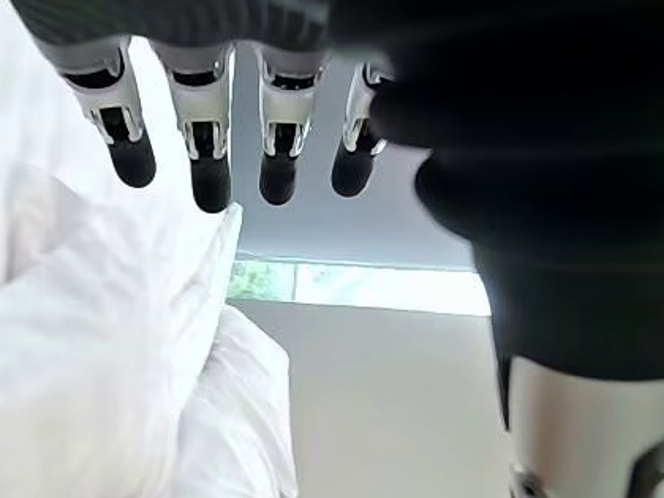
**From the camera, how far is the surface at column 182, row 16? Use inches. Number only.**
3.1

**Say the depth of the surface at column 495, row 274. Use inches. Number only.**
2.9

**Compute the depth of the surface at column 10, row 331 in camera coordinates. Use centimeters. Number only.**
31.7

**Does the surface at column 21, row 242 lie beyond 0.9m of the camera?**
No

